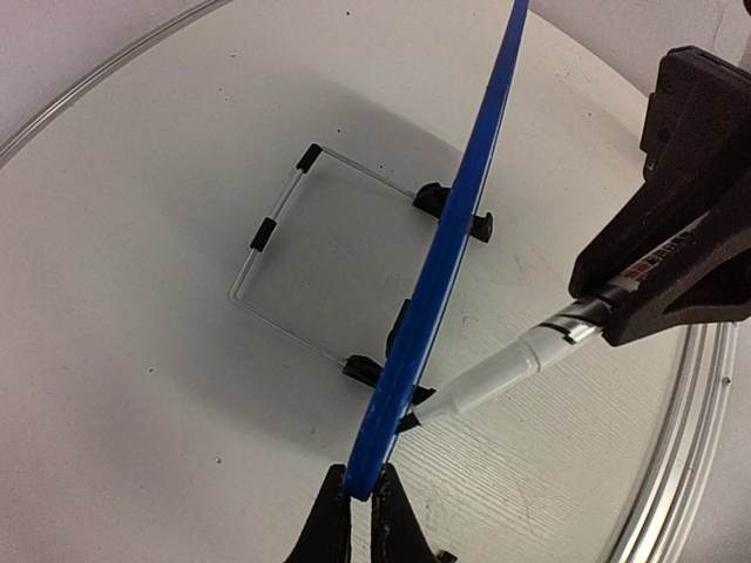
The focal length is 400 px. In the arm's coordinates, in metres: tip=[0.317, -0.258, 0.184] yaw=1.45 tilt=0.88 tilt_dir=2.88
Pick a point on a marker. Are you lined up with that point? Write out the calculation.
Marker: pixel (506, 370)
Where the gripper would land, going straight down: (322, 455)
Error right in the image ≈ 0.026 m
Error up in the image ≈ 0.023 m
Image right, in the arm's axes = (cos(yaw), sin(yaw)) = (cos(1.45), sin(1.45)) = (0.121, 0.993)
Image up, in the arm's axes = (-sin(yaw), cos(yaw)) = (-0.993, 0.121)
Move = error right × image right + error up × image up = 0.026 × (0.121, 0.993) + 0.023 × (-0.993, 0.121) = (-0.020, 0.029) m
Target = tip + move = (0.317, -0.258) + (-0.020, 0.029) = (0.297, -0.229) m
Distance to move = √((-0.020)² + 0.029²) = 0.035 m
Lined up (within 0.02 m)? 0.035 ≥ 0.02, so no
